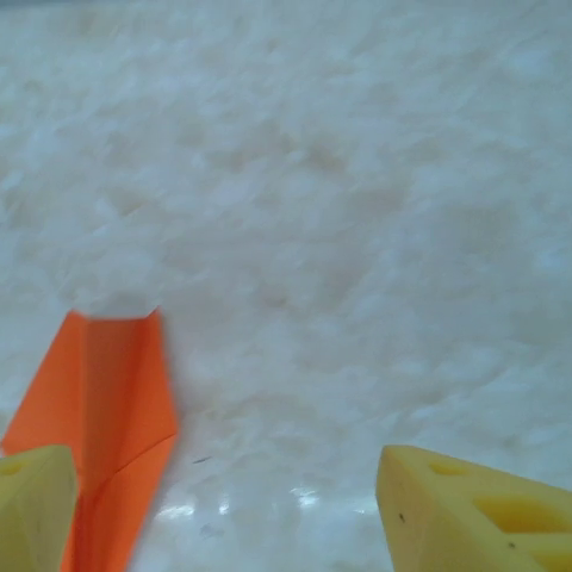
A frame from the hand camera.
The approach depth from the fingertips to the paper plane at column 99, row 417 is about 16.7 centimeters.
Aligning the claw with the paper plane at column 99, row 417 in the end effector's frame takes 8.0 centimeters left and 13.1 centimeters down.
